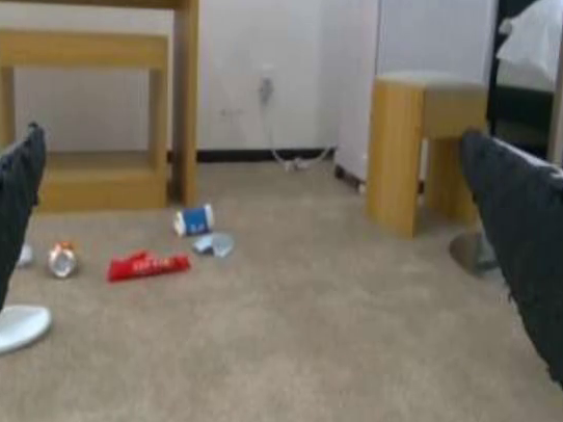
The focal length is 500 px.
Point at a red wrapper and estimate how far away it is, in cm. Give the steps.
Pixel: (141, 265)
Edges: (109, 269), (188, 257)
Size in the image = √((188 − 109)² + (269 − 257)²) = 80 px
Real size ≈ 21.6 cm
Distance from the camera = focal length × real size / size in the image = 500 × 21.6 / 80 = 135.0 cm
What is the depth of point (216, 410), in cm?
89.0
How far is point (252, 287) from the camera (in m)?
1.313
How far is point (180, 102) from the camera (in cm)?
186.5
